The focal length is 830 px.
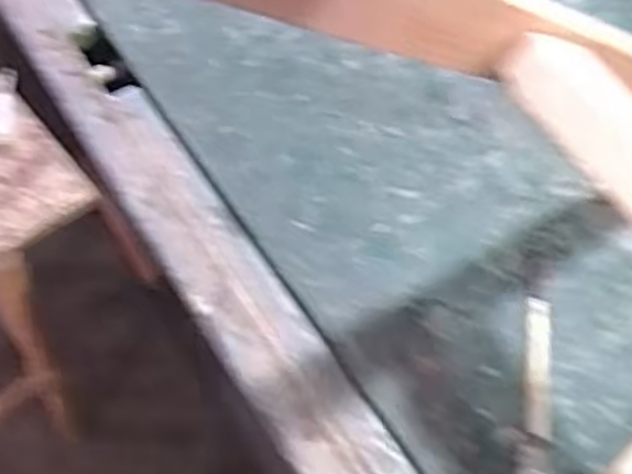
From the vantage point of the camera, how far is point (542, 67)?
1.766 ft

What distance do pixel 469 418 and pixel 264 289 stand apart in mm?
199

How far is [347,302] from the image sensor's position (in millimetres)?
708

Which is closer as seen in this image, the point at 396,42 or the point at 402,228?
the point at 396,42

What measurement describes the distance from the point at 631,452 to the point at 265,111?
1.450 ft

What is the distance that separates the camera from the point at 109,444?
1296 mm

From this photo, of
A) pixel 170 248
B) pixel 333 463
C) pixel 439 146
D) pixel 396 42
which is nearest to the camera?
pixel 396 42

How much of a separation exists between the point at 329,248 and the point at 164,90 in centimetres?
24.4

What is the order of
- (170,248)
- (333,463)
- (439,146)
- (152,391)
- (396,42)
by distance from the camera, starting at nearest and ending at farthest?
(396,42) < (333,463) < (170,248) < (439,146) < (152,391)

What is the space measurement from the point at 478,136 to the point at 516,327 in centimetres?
20.5

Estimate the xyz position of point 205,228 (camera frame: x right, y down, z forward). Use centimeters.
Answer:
(-10.0, -0.7, 75.1)

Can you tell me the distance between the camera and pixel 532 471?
640mm

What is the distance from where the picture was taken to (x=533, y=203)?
0.781 m

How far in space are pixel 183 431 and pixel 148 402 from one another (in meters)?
0.084

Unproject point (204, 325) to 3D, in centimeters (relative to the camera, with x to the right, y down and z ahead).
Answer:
(-9.4, 7.4, 69.9)

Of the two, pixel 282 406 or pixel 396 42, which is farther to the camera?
pixel 282 406

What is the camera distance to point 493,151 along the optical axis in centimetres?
81.0

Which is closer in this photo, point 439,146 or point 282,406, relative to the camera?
point 282,406

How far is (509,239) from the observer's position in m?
0.756

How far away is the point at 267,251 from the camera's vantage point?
736 millimetres

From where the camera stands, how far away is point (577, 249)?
75.3 cm

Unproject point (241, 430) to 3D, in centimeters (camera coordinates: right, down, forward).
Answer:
(-11.3, 29.3, 127.2)

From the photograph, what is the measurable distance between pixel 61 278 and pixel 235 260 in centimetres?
82.1
